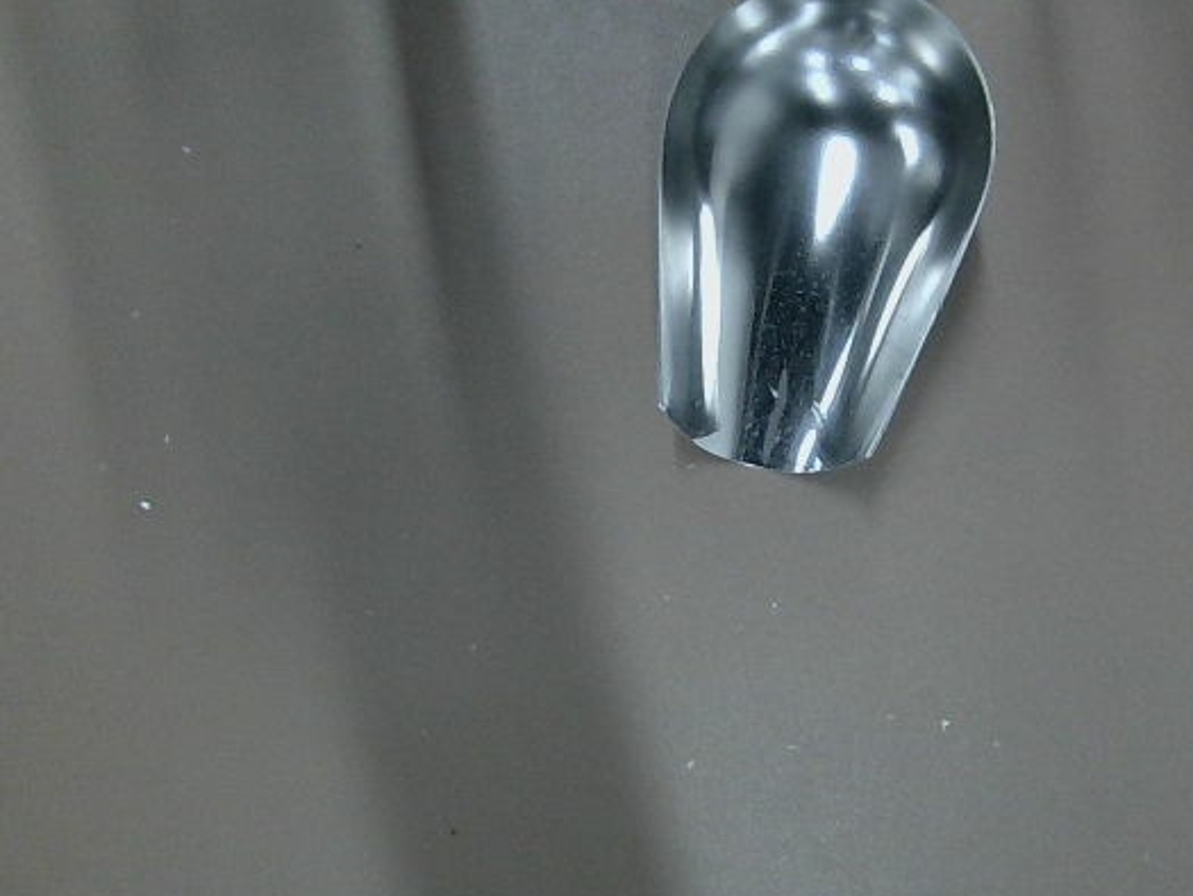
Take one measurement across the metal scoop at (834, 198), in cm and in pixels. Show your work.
Real size ≈ 9.6 cm
Endpoints: (660, 175), (980, 218)
Size in pixels = √((980 − 660)² + (218 − 175)²) = 323 px
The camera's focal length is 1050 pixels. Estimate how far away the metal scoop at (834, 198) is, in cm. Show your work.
Distance from the camera = focal length × real size ÷ size in pixels = 1050 × 9.6 ÷ 323 = 31.2 cm
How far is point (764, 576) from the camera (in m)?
0.35
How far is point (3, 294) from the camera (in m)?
0.35
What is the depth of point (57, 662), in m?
0.35
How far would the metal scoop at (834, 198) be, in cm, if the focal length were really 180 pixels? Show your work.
Distance from the camera = focal length × real size ÷ size in pixels = 180 × 9.6 ÷ 323 = 5.3 cm
